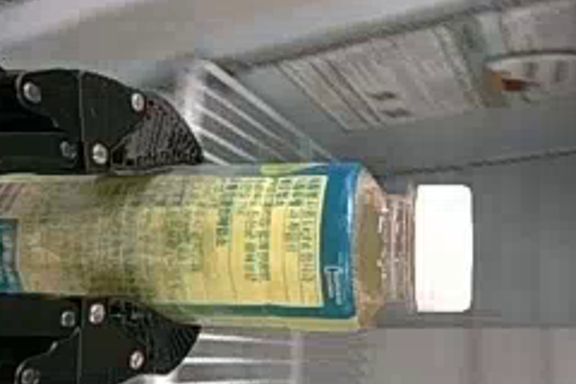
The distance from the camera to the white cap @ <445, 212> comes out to 0.16 m.
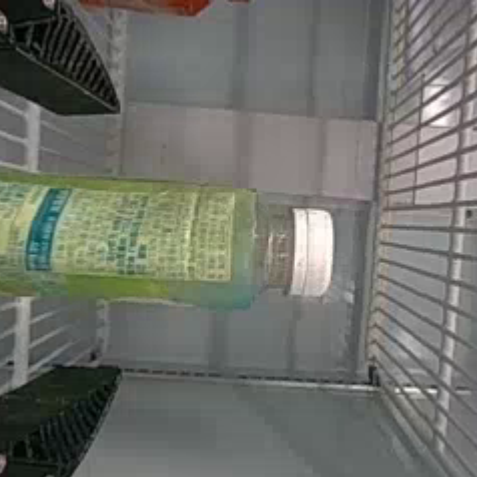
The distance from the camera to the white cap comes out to 0.19 m.
